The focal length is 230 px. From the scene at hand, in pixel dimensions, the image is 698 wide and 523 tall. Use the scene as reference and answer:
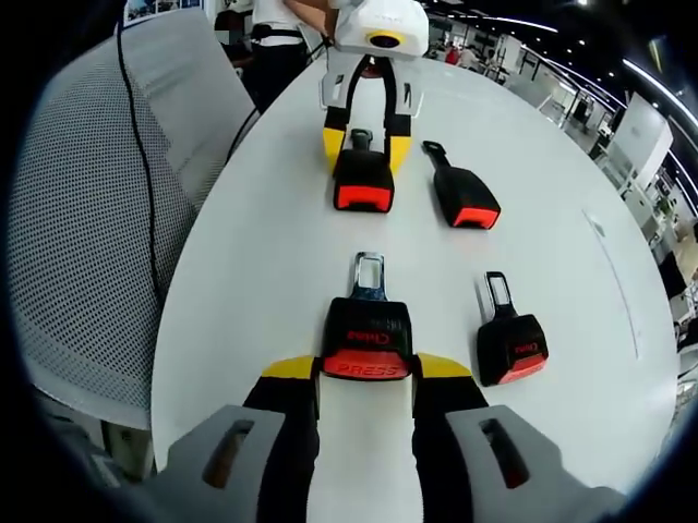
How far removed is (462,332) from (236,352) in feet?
0.513

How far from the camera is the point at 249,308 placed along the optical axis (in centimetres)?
14.4

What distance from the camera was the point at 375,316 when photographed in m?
0.129

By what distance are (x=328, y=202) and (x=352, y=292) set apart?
0.310 feet

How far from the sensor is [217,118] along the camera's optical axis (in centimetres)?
25.1

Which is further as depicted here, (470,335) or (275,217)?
(275,217)

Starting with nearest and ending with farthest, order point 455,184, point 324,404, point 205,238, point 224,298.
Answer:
point 324,404
point 224,298
point 205,238
point 455,184

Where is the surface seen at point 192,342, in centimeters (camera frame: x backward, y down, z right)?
(-12.4, 5.8, -11.4)

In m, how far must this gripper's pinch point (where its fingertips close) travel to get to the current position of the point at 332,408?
0.033

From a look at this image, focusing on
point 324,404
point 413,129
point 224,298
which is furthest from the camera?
point 413,129

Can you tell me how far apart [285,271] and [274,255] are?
0.058 feet

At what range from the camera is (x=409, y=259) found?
0.588 feet

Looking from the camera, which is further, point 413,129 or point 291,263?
point 413,129

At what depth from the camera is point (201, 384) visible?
109 millimetres

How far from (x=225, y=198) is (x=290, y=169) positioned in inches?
3.04

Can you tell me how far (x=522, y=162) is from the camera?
11.91 inches

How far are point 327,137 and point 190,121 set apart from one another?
0.224 meters

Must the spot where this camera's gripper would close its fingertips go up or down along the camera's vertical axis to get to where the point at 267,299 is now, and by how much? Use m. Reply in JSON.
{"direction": "up", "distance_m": 0.034}

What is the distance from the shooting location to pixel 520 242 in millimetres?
206

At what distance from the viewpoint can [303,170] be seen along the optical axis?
231 mm

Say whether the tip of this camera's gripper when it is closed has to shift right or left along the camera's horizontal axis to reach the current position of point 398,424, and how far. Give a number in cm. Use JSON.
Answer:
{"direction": "right", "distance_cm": 2.2}

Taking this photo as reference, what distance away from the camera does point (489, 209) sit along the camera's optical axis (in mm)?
182

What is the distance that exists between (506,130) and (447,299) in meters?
0.463

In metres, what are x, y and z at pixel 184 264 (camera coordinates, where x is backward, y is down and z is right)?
(-0.156, 0.004, -0.144)

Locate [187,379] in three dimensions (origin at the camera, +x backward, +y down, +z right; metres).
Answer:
(-0.108, 0.081, -0.113)

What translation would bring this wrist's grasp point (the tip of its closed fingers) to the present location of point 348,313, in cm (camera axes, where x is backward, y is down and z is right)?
(-0.3, -3.1, -0.8)

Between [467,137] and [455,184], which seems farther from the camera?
[467,137]
